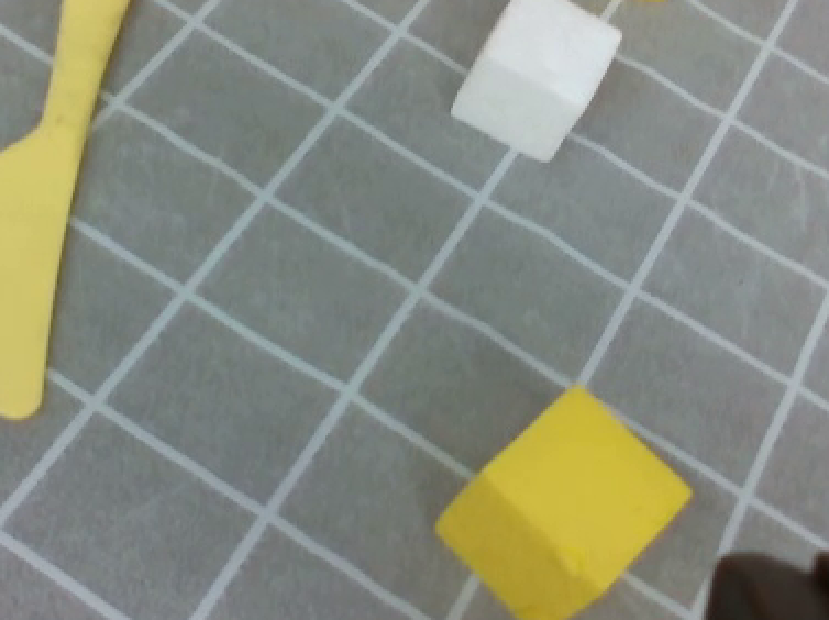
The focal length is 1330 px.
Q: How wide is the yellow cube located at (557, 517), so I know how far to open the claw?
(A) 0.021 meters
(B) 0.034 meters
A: (B) 0.034 meters
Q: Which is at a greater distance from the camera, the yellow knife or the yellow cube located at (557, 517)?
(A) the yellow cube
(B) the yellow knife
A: (B) the yellow knife
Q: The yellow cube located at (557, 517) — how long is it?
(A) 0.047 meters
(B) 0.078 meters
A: (A) 0.047 meters
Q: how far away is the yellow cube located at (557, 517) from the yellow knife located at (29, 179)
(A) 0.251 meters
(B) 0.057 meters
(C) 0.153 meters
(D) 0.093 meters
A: (C) 0.153 meters
